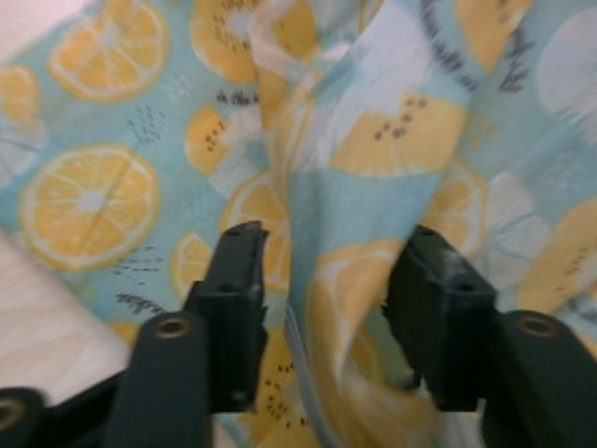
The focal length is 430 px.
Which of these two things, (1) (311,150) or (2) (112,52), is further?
(2) (112,52)

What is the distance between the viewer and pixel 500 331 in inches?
2.67

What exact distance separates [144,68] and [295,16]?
70mm

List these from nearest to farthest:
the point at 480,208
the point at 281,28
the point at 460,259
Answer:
the point at 460,259, the point at 480,208, the point at 281,28

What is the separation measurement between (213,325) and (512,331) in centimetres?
4.8

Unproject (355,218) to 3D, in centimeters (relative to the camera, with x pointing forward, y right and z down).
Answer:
(8.9, 1.2, -0.1)

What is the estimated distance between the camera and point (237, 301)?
2.94 inches

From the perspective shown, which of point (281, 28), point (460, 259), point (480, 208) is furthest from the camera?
point (281, 28)

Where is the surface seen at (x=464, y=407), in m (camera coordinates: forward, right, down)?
(0.075, 0.029, 0.032)

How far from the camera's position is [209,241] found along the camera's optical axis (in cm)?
16.9

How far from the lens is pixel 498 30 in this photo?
0.105m

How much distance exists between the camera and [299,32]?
0.186 m

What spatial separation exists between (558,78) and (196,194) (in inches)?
5.62

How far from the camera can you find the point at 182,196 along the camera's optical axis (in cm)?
17.4

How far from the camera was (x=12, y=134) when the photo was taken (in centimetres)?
18.2

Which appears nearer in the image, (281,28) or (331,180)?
(331,180)

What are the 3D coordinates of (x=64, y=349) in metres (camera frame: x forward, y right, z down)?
(0.160, -0.088, 0.047)

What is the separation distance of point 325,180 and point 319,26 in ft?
0.392

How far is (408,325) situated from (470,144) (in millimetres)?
96

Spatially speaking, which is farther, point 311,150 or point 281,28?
point 281,28

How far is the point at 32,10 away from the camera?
0.710ft

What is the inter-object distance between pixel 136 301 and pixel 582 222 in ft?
0.531

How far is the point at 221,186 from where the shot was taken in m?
0.176
